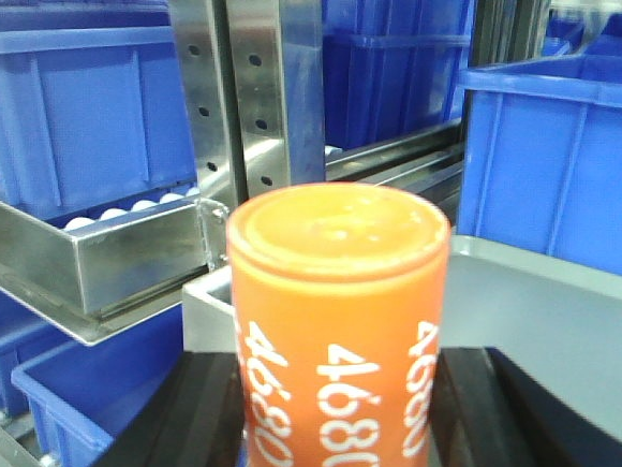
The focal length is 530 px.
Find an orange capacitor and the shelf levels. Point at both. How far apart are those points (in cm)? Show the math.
Orange capacitor: at (337, 270), depth ≈ 8.6 cm
Shelf levels: at (136, 257), depth ≈ 47.7 cm
Offset across the image ≈ 17.6 cm
Depth offset = 47.7 - 8.6 = 39.1 cm
Distance = √(offset across the image² + depth offset²) = √(17.6² + 39.1²) = 42.9 cm
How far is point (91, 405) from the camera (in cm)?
93.8
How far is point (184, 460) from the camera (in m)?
0.080
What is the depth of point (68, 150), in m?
0.519
